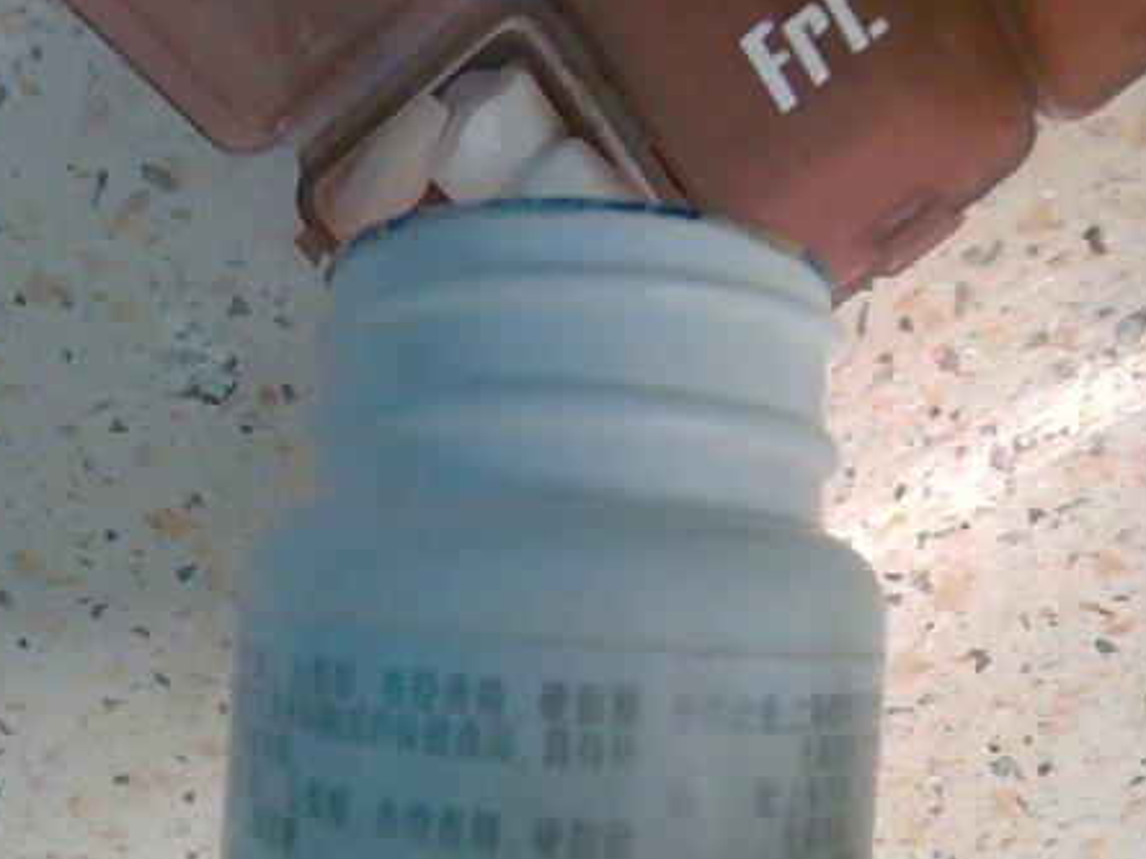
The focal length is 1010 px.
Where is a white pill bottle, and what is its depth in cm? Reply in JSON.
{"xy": [556, 715], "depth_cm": 5.2}
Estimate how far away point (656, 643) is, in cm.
5.3
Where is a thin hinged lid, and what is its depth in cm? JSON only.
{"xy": [261, 27], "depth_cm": 7.4}
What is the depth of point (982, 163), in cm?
8.8
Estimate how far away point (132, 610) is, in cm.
12.0
